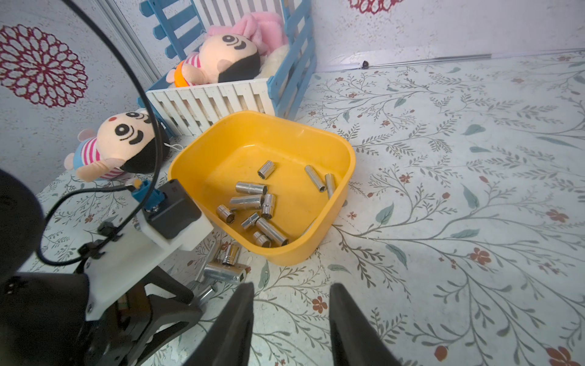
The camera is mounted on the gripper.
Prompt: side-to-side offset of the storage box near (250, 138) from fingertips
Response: 7.4cm to the left

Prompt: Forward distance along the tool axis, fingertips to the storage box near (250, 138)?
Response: 30.3cm

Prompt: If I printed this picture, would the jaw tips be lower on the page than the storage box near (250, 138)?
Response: yes

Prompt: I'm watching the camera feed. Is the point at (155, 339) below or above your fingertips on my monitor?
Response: below

